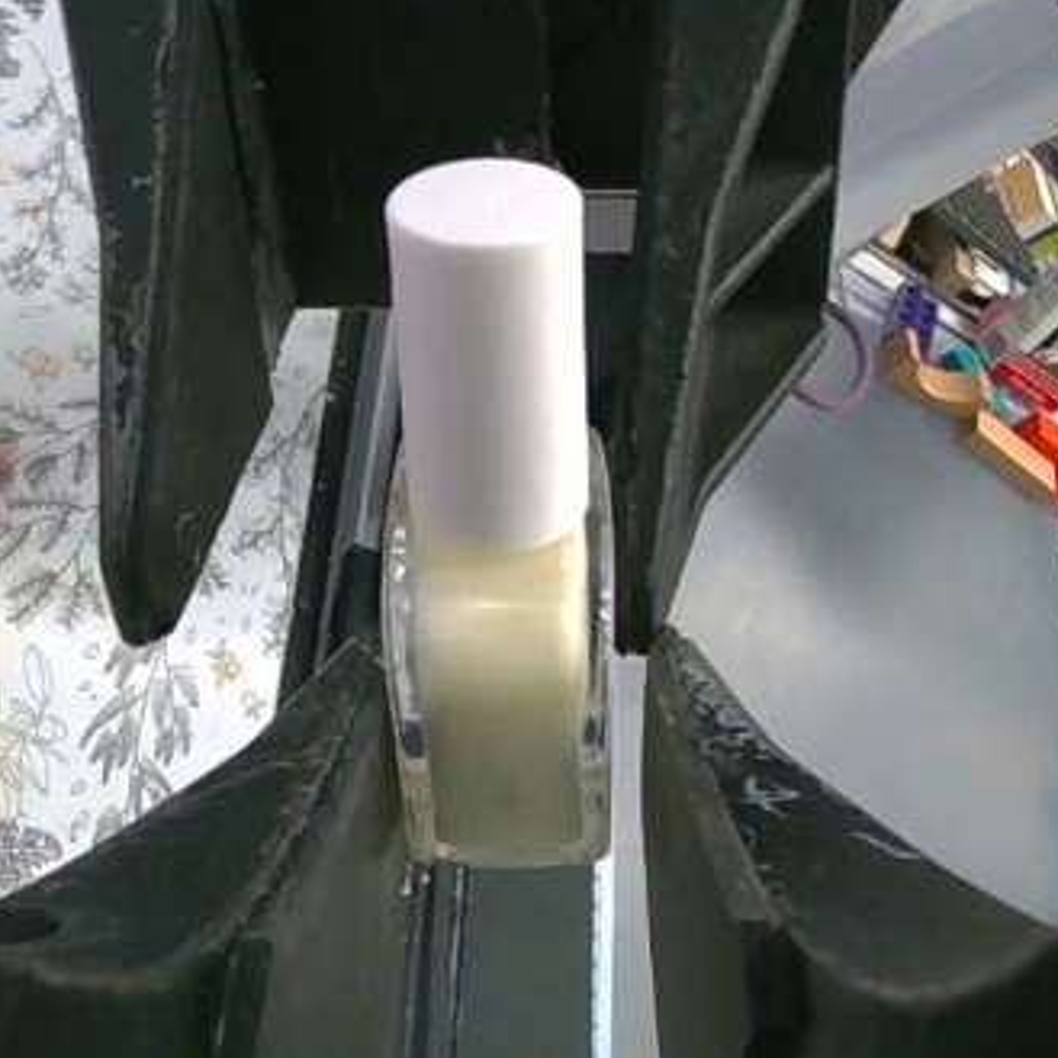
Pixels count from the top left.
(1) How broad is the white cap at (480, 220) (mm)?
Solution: 15 millimetres.
